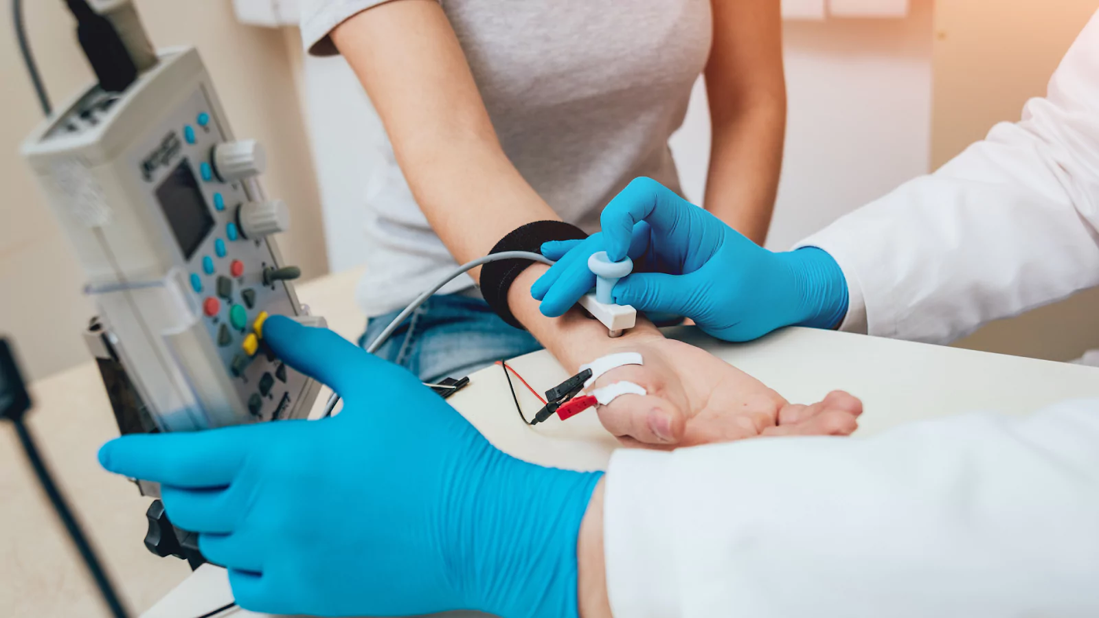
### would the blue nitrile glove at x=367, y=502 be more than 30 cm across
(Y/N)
N

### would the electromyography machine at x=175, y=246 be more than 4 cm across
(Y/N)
Y

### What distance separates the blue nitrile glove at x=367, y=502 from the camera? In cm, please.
Close to 41.5 cm.

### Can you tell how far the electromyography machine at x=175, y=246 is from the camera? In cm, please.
Estimated at 39.1 cm.

